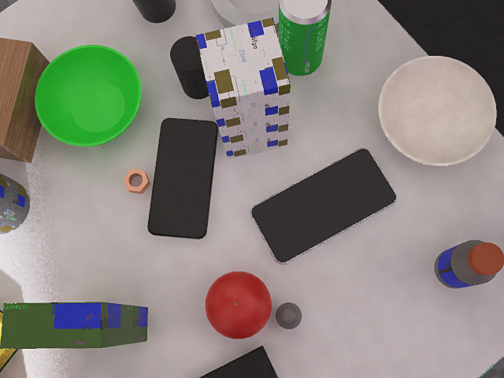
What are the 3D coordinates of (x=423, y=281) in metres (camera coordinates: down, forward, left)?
(0.103, 0.648, -0.191)

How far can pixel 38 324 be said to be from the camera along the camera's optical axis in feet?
1.58

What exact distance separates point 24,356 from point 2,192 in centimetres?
18.6

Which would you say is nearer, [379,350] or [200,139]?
[379,350]

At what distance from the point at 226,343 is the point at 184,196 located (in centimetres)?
17.2

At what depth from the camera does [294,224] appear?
66.0cm

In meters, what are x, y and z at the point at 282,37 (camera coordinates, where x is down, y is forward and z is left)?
(-0.165, 0.635, -0.033)

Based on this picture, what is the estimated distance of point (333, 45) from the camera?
0.72 metres

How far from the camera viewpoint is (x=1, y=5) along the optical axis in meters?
1.56

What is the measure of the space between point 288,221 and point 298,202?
25mm

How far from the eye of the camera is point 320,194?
2.186 ft

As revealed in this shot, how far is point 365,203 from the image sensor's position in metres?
0.66

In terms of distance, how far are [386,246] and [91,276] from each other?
1.105ft

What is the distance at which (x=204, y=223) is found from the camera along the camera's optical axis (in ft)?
2.18

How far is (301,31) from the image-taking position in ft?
1.96

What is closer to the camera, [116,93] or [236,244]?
[236,244]

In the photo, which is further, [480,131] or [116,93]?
[116,93]
